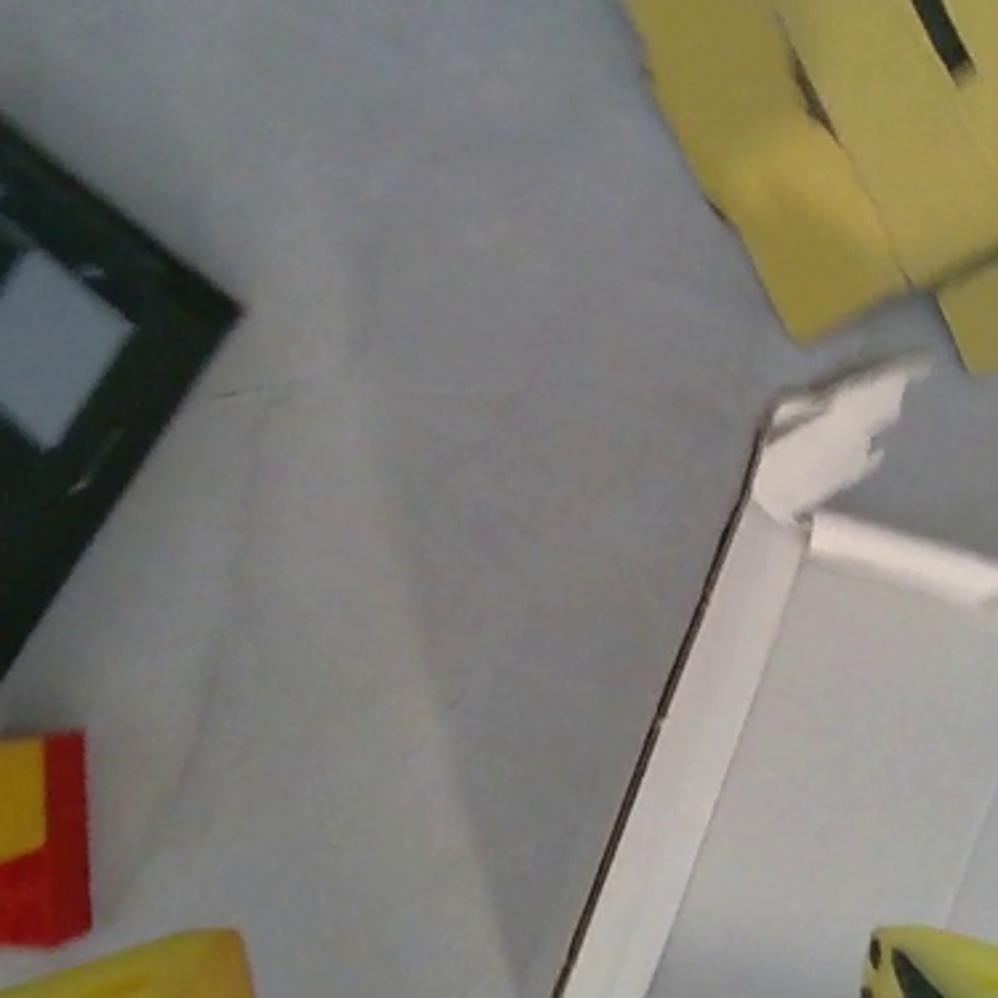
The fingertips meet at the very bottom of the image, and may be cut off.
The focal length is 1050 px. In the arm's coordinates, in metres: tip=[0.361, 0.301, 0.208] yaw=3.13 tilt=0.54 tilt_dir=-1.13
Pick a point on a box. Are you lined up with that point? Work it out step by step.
Box: at (978, 134)
Where the gripper would land: (735, 738)
Offset right in the image: about 0.061 m
Offset up in the image: about 0.147 m
Image right, in the arm's axes = (cos(yaw), sin(yaw)) = (cos(3.13), sin(3.13)) = (-1.000, 0.012)
Image up, in the arm's axes = (-sin(yaw), cos(yaw)) = (-0.012, -1.000)
Move = offset right * image right + offset up * image up = 0.061 * (-1.000, 0.012) + 0.147 * (-0.012, -1.000) = (-0.063, -0.146) m
Goal = tip + move = (0.361, 0.301) + (-0.063, -0.146) = (0.298, 0.155) m
Distance to move = sqrt((-0.063)^2 + (-0.146)^2) = 0.159 m
Lined up (within 0.02 m)? 0.159 >= 0.02, so no
